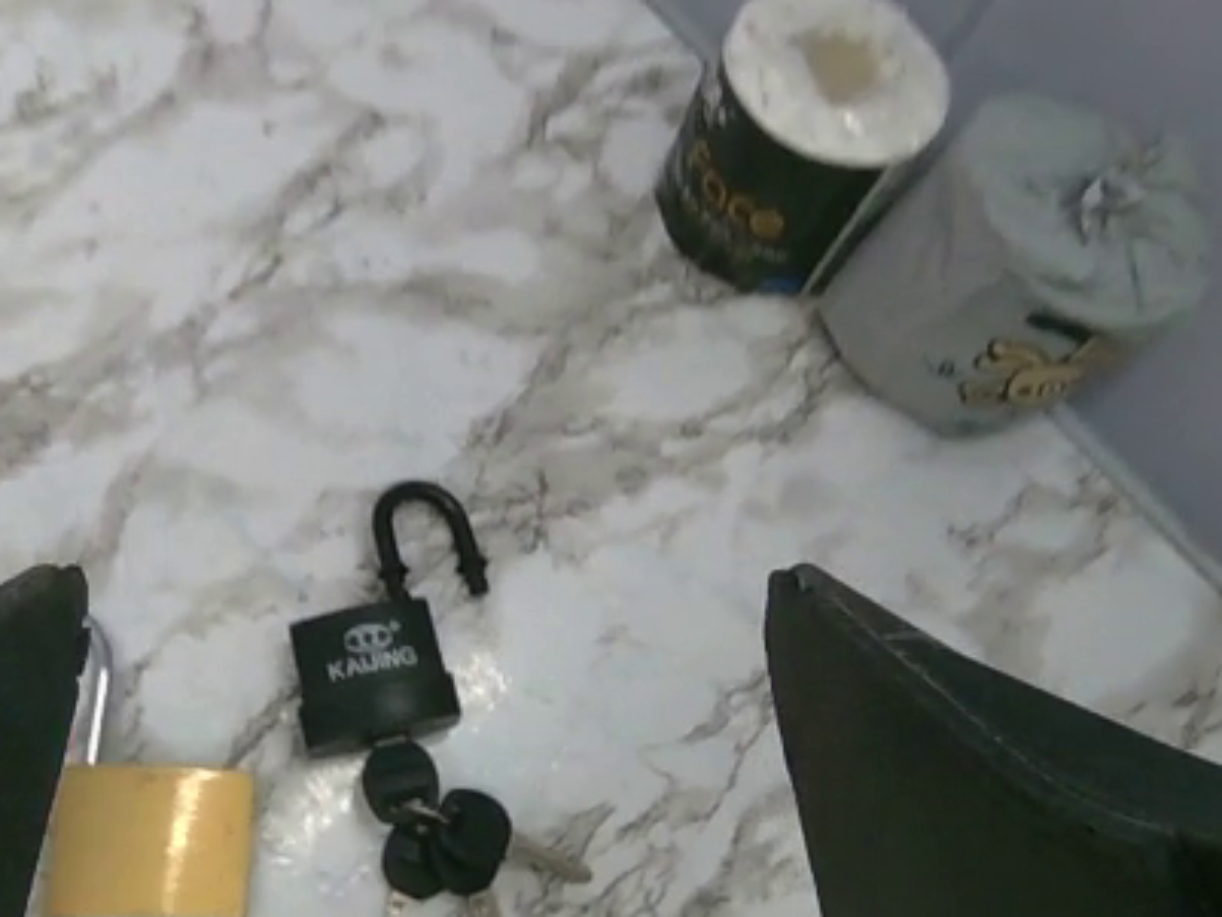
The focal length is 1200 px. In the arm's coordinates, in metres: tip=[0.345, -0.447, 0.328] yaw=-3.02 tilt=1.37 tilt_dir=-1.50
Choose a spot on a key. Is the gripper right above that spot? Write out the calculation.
Key: pixel (400, 781)
Going straight down, the gripper lands at: (281, 910)
Error right in the image ≈ 0.037 m
Error up in the image ≈ 0.041 m
Image right, in the arm's axes = (cos(yaw), sin(yaw)) = (cos(-3.02), sin(-3.02)) = (-0.993, -0.121)
Image up, in the arm's axes = (-sin(yaw), cos(yaw)) = (0.121, -0.993)
Move = error right * image right + error up * image up = 0.037 * (-0.993, -0.121) + 0.041 * (0.121, -0.993) = (-0.032, -0.045) m
Goal = tip + move = (0.345, -0.447) + (-0.032, -0.045) = (0.313, -0.492) m
Length of the move = sqrt((-0.032)^2 + (-0.045)^2) = 0.055 m
Lined up (within 0.02 m)? 0.055 >= 0.02, so no
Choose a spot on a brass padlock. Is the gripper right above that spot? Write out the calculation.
Brass padlock: pixel (150, 842)
Going straight down, the gripper lands at: (281, 910)
Error right in the image ≈ -0.046 m
Error up in the image ≈ 0.019 m
Image right, in the arm's axes = (cos(yaw), sin(yaw)) = (cos(-3.02), sin(-3.02)) = (-0.993, -0.121)
Image up, in the arm's axes = (-sin(yaw), cos(yaw)) = (0.121, -0.993)
Move = error right * image right + error up * image up = -0.046 * (-0.993, -0.121) + 0.019 * (0.121, -0.993) = (0.048, -0.013) m
Goal = tip + move = (0.345, -0.447) + (0.048, -0.013) = (0.393, -0.460) m
Length of the move = sqrt(0.048^2 + (-0.013)^2) = 0.050 m
Lined up (within 0.02 m)? 0.050 >= 0.02, so no
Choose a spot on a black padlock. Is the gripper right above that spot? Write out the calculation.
Black padlock: pixel (376, 677)
Going straight down, the gripper lands at: (281, 910)
Error right in the image ≈ 0.026 m
Error up in the image ≈ 0.075 m
Image right, in the arm's axes = (cos(yaw), sin(yaw)) = (cos(-3.02), sin(-3.02)) = (-0.993, -0.121)
Image up, in the arm's axes = (-sin(yaw), cos(yaw)) = (0.121, -0.993)
Move = error right * image right + error up * image up = 0.026 * (-0.993, -0.121) + 0.075 * (0.121, -0.993) = (-0.017, -0.078) m
Goal = tip + move = (0.345, -0.447) + (-0.017, -0.078) = (0.328, -0.525) m
Length of the move = sqrt((-0.017)^2 + (-0.078)^2) = 0.080 m
Lined up (within 0.02 m)? 0.080 >= 0.02, so no
